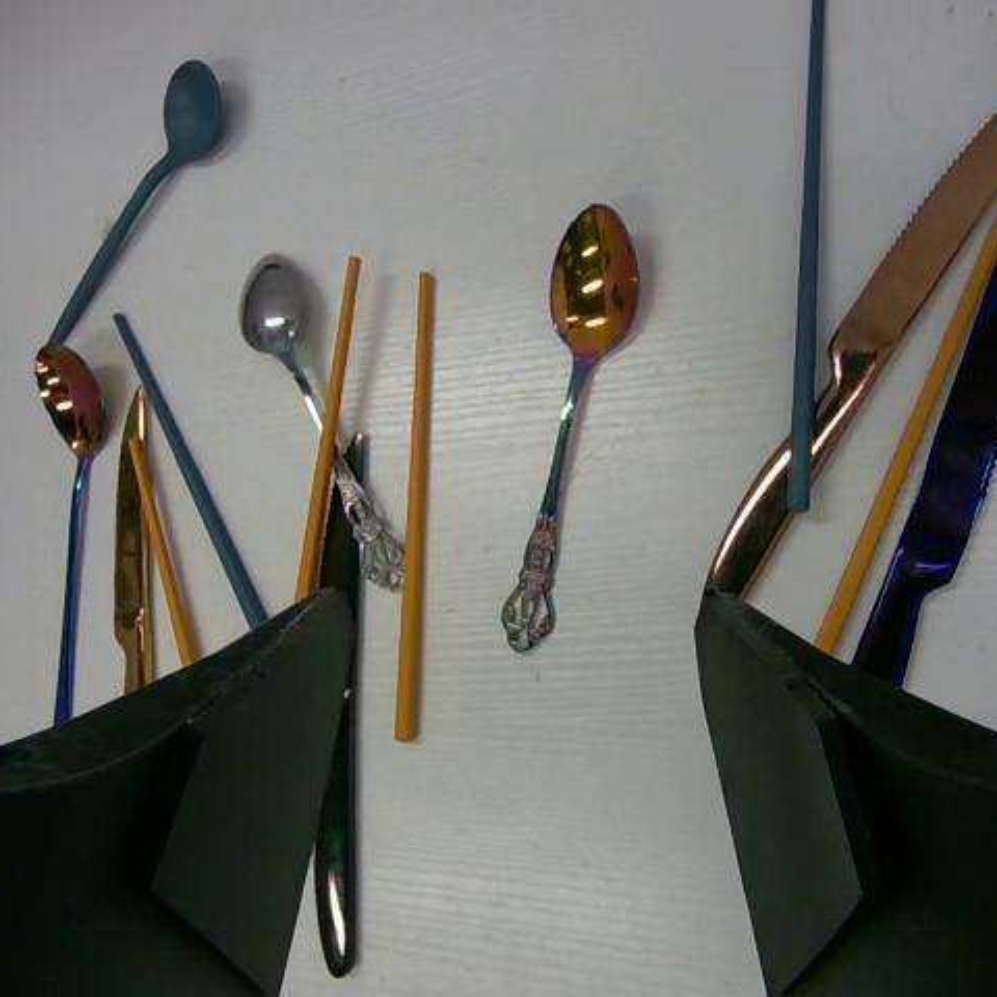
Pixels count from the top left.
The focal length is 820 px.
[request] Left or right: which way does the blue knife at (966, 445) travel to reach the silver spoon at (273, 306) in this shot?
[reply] Left
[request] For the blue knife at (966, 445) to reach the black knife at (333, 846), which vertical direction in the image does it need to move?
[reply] Down
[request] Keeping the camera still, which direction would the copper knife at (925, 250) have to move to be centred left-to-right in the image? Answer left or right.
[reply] Left
